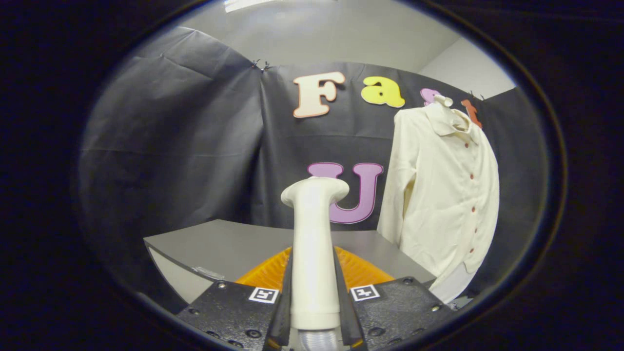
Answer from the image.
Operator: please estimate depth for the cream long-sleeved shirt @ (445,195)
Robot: 27.2 cm.
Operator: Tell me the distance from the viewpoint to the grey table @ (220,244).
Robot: 27.4 cm.
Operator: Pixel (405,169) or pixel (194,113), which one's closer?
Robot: Pixel (405,169).
